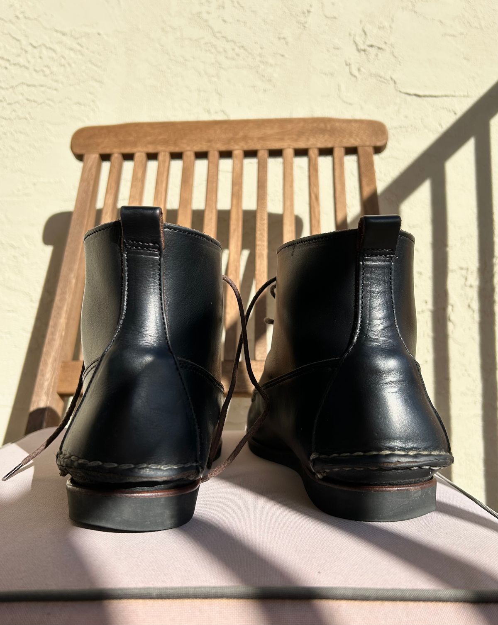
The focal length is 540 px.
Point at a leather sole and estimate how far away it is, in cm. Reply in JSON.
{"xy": [357, 495], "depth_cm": 32.9}
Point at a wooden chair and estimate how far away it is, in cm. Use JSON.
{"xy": [191, 150], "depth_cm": 68.9}
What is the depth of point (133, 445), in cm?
31.4
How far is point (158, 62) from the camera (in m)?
0.802
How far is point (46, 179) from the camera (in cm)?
80.7
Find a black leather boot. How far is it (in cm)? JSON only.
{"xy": [144, 374], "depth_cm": 34.0}
